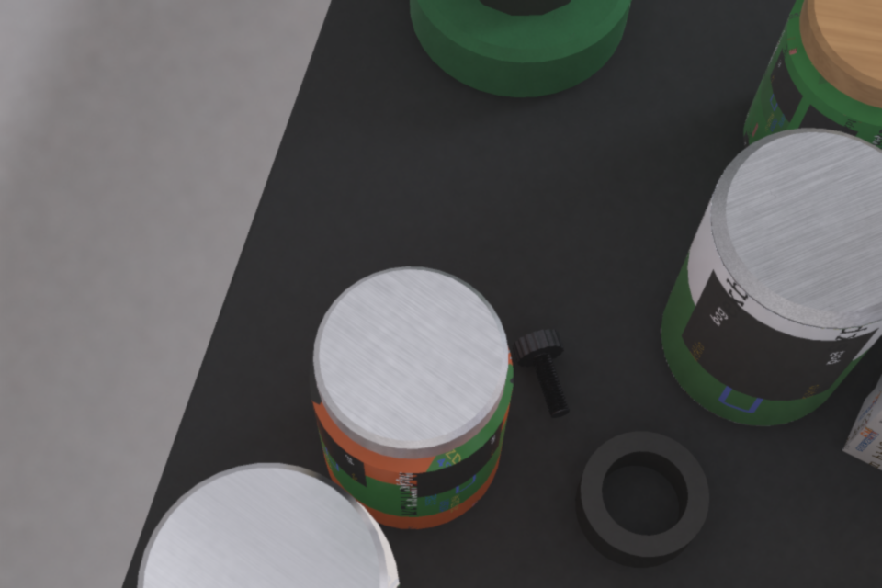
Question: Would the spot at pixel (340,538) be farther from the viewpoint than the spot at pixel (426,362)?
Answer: no

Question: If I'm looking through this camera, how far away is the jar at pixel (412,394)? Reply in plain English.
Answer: The camera is separated from the jar at pixel (412,394) by 426 mm.

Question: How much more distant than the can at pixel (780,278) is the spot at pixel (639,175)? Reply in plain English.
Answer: Measured from the camera, the spot at pixel (639,175) sits behind the can at pixel (780,278) by 140 mm.

